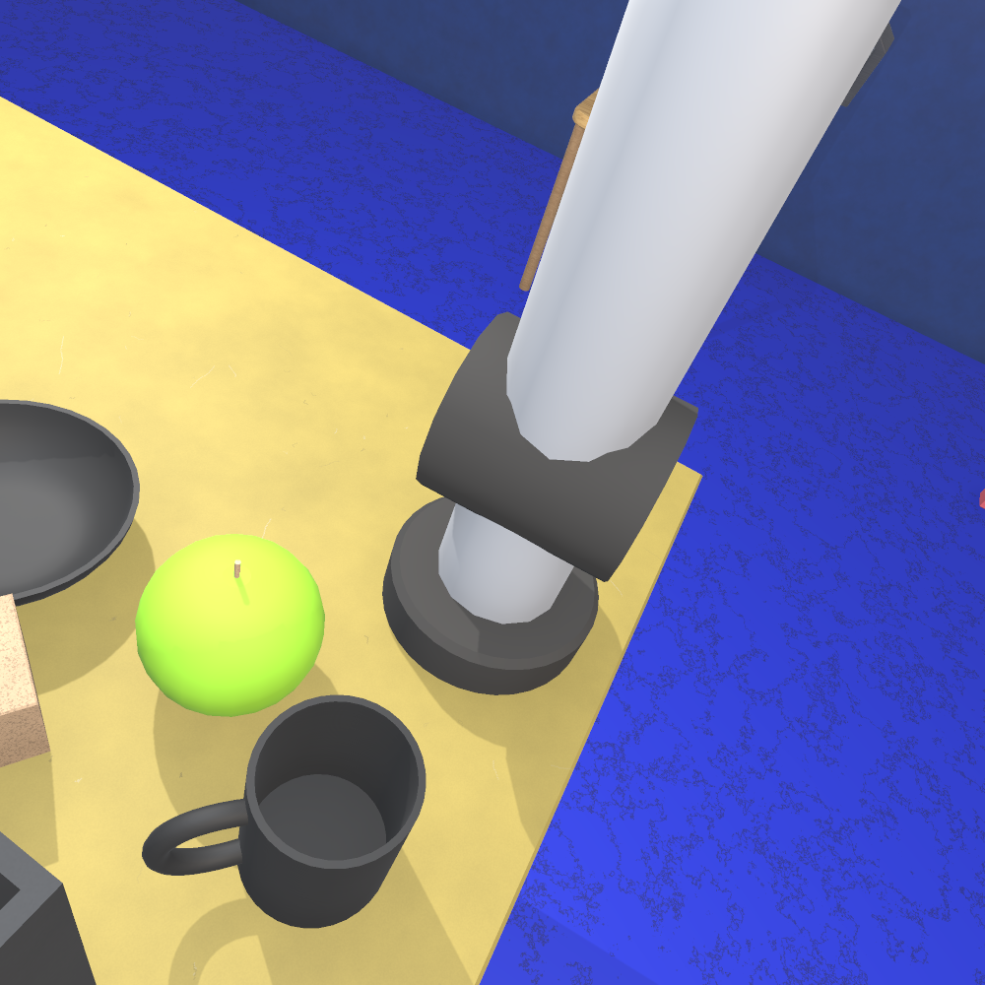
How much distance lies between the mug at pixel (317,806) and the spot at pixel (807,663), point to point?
1.366 m
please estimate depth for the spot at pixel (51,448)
0.458 m
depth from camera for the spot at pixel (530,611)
0.433 m
